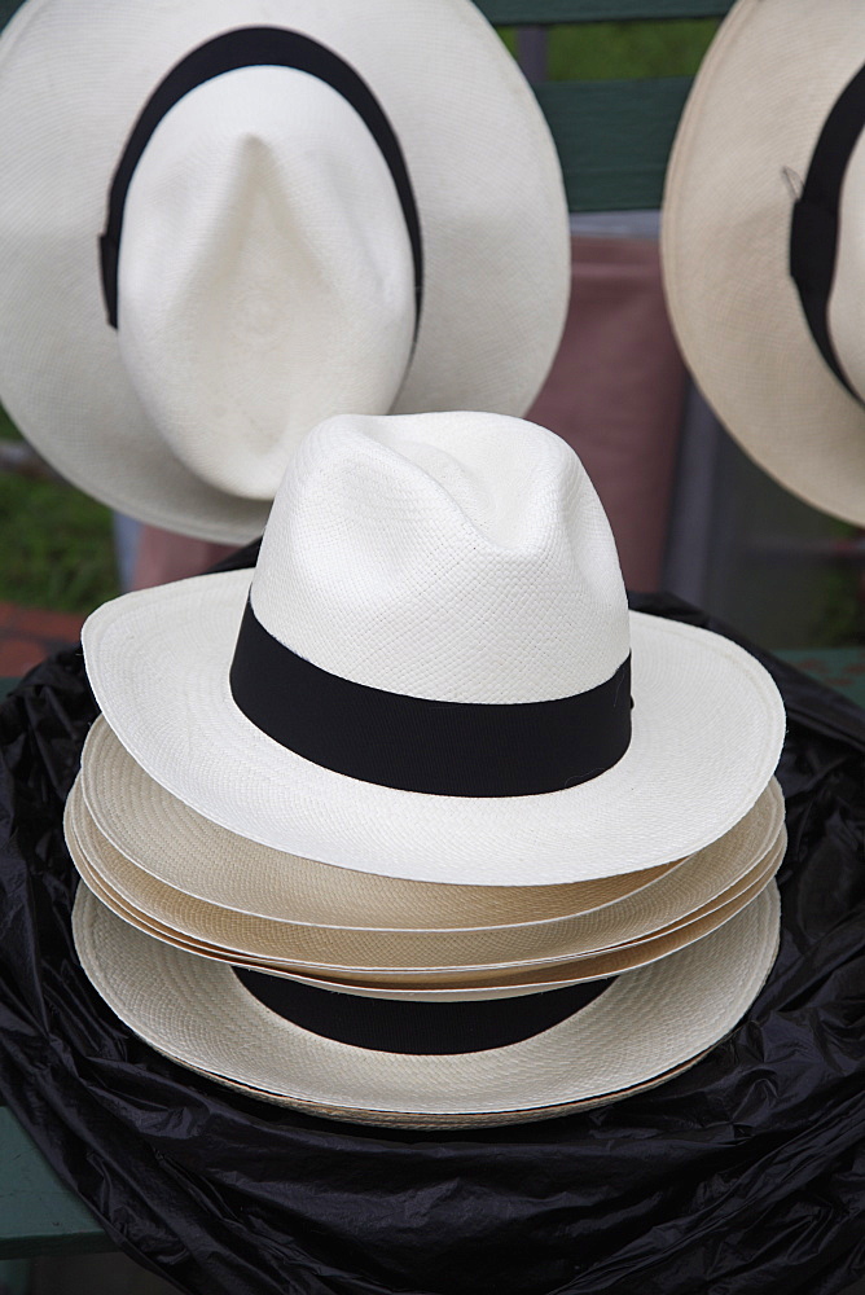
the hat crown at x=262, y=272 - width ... 15 centimeters
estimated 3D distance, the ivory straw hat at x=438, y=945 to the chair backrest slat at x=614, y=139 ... 65 centimeters
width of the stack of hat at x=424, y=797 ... 31 centimeters
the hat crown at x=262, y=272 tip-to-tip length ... 21 centimeters
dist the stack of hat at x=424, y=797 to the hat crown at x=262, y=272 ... 33 centimeters
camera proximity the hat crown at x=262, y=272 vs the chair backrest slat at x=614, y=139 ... the hat crown
